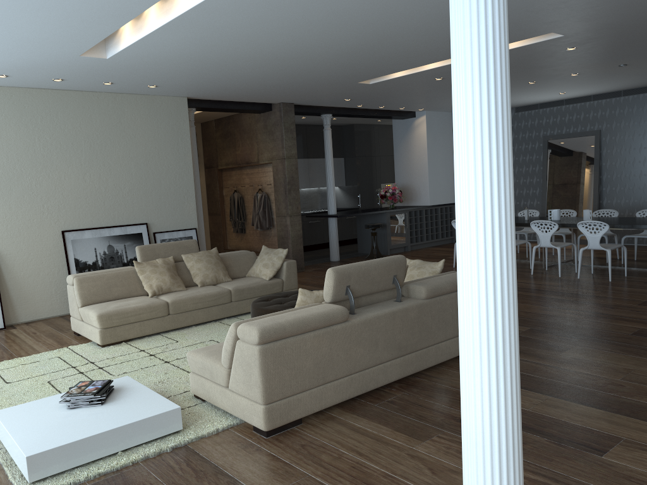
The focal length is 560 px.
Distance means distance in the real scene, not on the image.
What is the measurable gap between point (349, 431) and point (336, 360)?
48cm

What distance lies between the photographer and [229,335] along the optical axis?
3.63 metres

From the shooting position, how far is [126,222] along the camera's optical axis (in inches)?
316

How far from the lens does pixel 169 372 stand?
4.80 meters

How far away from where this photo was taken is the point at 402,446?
3249 millimetres

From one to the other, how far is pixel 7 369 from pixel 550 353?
4.86 metres

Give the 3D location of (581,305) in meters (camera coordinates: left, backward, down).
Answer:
(-2.93, -6.36, 0.71)

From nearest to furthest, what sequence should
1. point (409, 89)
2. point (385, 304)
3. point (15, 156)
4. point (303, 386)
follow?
point (303, 386)
point (385, 304)
point (15, 156)
point (409, 89)

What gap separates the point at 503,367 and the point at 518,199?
11.8m

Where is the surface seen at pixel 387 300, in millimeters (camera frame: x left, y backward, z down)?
(-515, -4498, 464)

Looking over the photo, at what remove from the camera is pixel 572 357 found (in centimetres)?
461

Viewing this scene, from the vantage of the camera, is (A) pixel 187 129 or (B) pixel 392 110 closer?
(A) pixel 187 129

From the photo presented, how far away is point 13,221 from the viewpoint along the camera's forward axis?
7.11 metres

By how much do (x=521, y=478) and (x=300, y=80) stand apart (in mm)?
6842

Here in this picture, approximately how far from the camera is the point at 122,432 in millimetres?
3336

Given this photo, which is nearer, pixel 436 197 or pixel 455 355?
pixel 455 355

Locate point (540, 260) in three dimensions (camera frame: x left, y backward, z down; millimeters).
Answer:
(-3774, -9743, 313)

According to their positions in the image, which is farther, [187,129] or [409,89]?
[409,89]

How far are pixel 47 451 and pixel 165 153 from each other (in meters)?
5.91

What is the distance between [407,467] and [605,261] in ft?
24.9

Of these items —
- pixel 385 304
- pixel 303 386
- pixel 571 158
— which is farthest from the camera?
pixel 571 158

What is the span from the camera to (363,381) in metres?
3.96

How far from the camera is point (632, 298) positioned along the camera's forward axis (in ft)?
21.5
